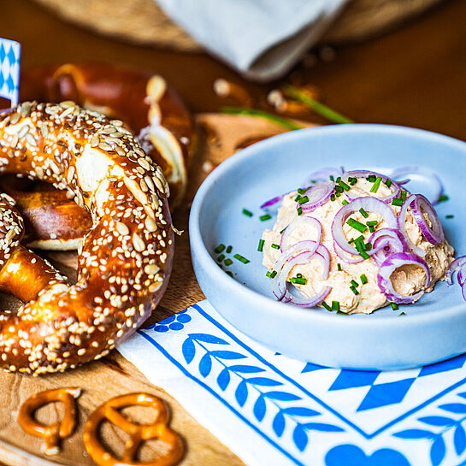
range to the sliced red onion seen at (x=356, y=208): 50.6cm
the small pretzel seen at (x=55, y=427) span across: 3.1cm
gripper opening for the sliced red onion seen at (x=356, y=208): 3.1cm
